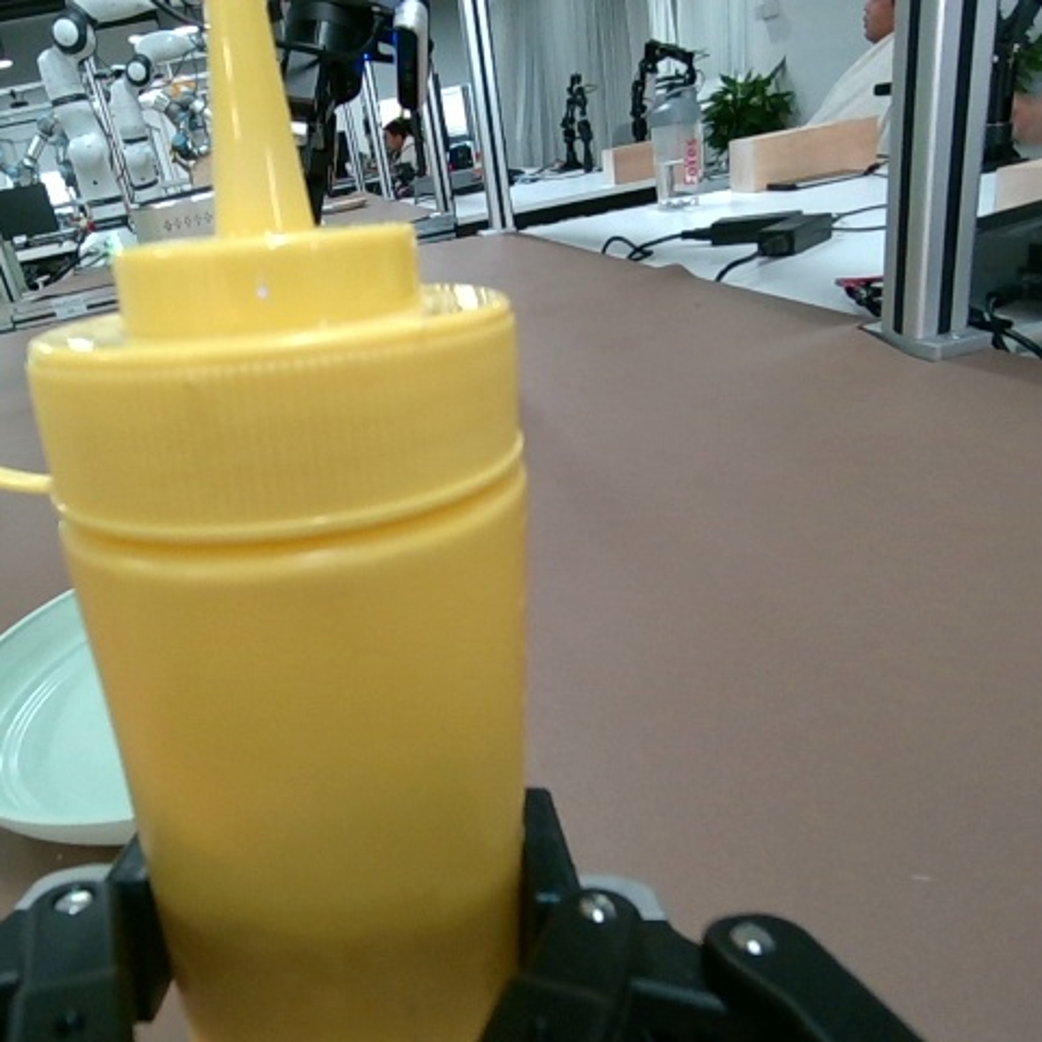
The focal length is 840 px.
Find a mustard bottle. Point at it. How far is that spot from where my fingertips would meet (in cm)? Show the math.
Where the fingertips would meet: at (364, 830), depth ≈ 16.4 cm
Mustard bottle: at (291, 511), depth ≈ 8.9 cm
Forward = object depth - fingertip depth = 8.9 - 16.4 = -7.5 cm
Right of the fingertips ≈ -0.3 cm
Down from the fingertips ≈ -6.1 cm
Distance = sqrt(forward^2 + right^2 + down^2) = sqrt((-7.5)^2 + (-0.3)^2 + (-6.1)^2) = 9.7 cm
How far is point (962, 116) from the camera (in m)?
0.518
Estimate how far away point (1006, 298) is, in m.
0.578
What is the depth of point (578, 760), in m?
0.264
